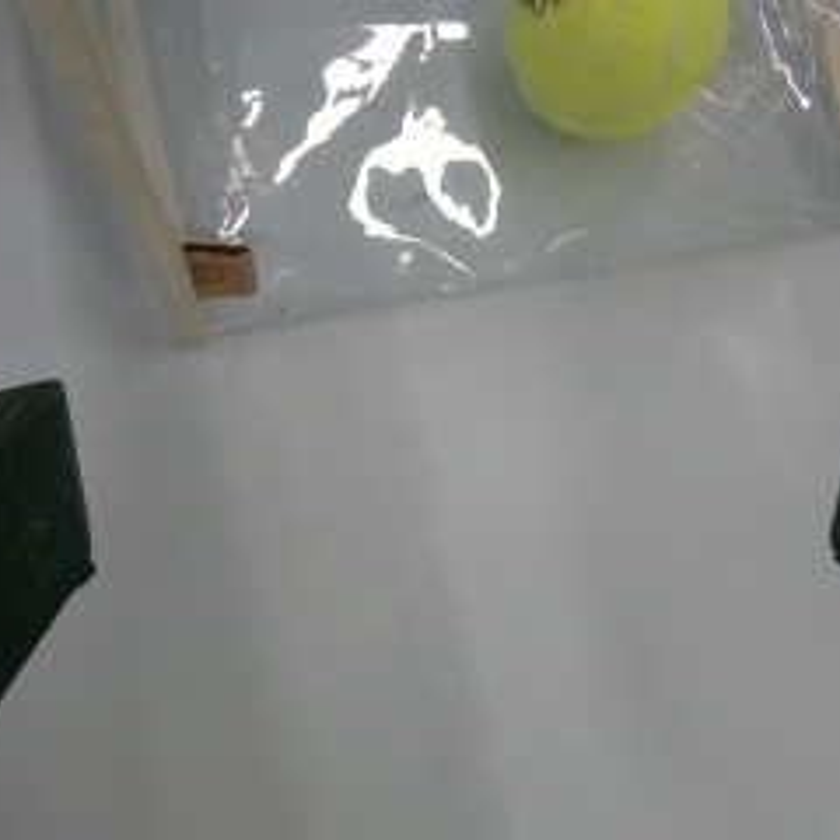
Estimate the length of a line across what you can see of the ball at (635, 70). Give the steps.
Real size: about 6.1 cm
Edges: (512, 70), (712, 70)
Size in the image = 712 - 512 = 200 px
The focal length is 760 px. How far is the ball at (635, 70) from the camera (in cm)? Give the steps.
Depth = focal length * real size / size in the image = 760 * 6.1 / 200 = 23.2 cm
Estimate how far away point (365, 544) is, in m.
0.24
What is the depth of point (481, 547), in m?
0.24
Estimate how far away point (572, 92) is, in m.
0.24
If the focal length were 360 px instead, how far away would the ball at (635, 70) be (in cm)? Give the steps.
Depth = focal length * real size / size in the image = 360 * 6.1 / 200 = 11.0 cm
